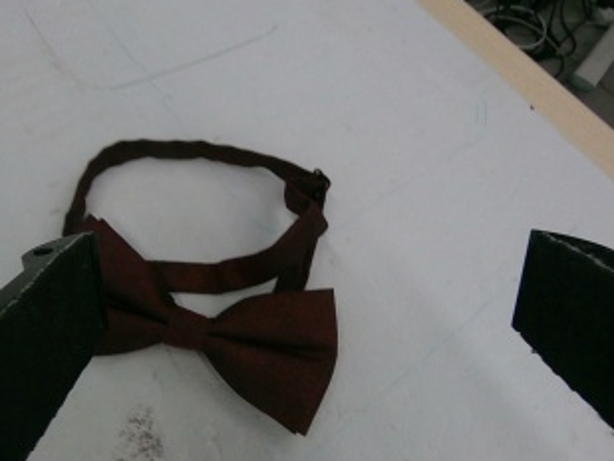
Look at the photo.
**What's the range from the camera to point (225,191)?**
In camera coordinates, point (225,191) has a depth of 21.4 centimetres.

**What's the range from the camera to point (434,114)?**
In camera coordinates, point (434,114) has a depth of 26.9 centimetres.

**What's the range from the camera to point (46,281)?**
In camera coordinates, point (46,281) has a depth of 6.6 centimetres.

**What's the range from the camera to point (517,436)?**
In camera coordinates, point (517,436) has a depth of 19.1 centimetres.

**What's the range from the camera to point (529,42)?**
In camera coordinates, point (529,42) has a depth of 142.7 centimetres.

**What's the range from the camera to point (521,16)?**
In camera coordinates, point (521,16) has a depth of 145.2 centimetres.

